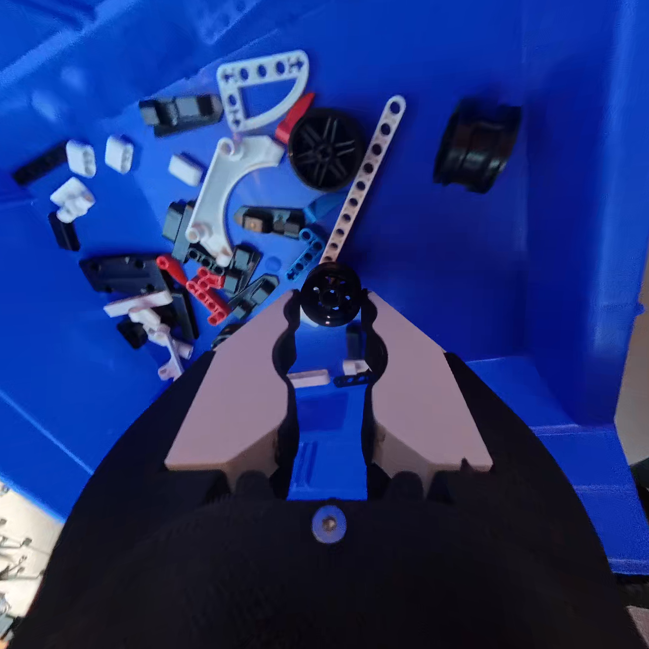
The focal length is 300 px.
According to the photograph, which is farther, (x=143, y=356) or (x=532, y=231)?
(x=143, y=356)

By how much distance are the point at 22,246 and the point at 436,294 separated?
23.7 centimetres

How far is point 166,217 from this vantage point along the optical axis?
0.534 feet

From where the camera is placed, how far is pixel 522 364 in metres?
0.17

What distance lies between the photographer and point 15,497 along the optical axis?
8.121 ft

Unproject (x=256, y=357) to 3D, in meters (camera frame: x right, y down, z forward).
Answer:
(-0.021, 0.010, 0.093)

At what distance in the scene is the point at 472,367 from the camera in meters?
0.18

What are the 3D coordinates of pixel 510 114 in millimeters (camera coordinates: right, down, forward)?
(67, -76, 105)

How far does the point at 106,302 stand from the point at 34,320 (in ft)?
0.13

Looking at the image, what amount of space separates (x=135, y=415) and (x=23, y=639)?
20.0cm

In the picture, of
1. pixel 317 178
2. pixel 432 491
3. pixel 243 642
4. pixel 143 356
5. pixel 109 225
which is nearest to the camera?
pixel 243 642

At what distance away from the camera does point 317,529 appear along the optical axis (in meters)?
0.05

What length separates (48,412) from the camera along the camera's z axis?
0.18 meters

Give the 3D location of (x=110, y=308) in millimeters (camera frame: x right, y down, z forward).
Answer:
(-144, -11, 206)

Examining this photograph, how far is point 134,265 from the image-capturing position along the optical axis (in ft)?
0.60

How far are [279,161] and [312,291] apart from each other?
6.3 centimetres

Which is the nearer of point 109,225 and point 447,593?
point 447,593

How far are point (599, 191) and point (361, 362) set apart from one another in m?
0.14

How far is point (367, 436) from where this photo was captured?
0.256 feet

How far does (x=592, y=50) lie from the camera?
0.257ft

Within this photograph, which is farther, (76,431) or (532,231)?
(76,431)

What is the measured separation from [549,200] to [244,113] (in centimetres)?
13.4

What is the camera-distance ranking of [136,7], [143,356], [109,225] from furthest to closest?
[143,356] → [109,225] → [136,7]
